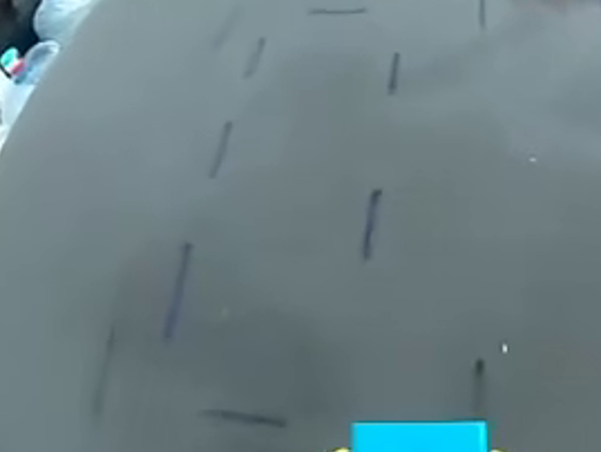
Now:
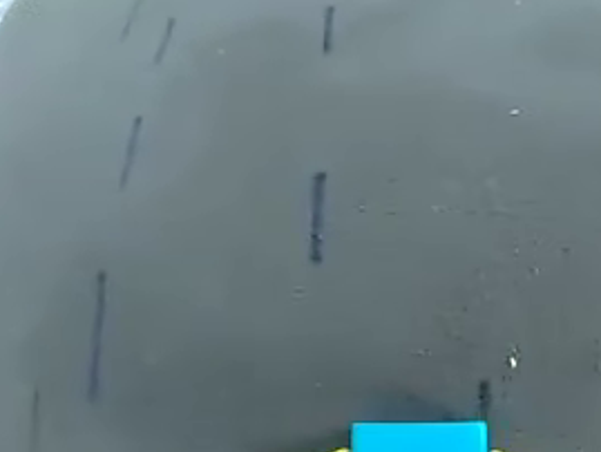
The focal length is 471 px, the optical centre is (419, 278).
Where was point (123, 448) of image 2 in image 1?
[188, 381]
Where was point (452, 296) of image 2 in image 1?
[465, 294]
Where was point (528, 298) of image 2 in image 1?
[522, 303]
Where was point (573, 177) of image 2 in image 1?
[570, 216]
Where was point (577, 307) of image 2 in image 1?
[559, 315]
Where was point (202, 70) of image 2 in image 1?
[286, 91]
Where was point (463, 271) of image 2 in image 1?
[476, 277]
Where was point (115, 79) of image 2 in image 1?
[208, 85]
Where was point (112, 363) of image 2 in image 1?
[189, 314]
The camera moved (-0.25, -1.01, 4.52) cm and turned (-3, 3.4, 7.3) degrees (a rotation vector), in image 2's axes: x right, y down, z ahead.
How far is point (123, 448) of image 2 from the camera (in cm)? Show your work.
In image 1: (188, 381)
Lens distortion: too large to triangulate
Depth by eye ≈ 12.5 cm
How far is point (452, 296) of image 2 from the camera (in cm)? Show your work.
In image 1: (465, 294)
Lens distortion: small
With the camera's turn undone = (465, 294) rotated by (3, -3.4, -7.3) degrees = (437, 265)
Shift in y = 265 - 296 = -31 px
Pixels from centre = 265 - 278 = -13 px
Depth = (focal length * move down - pixels from centre * move ahead) / shift = (471 * (-1.01) - (-13) * 4.52) / (-31) = (-475.71 - (-58.76)) / (-31) = -416.95 / (-31) = 13.4 cm
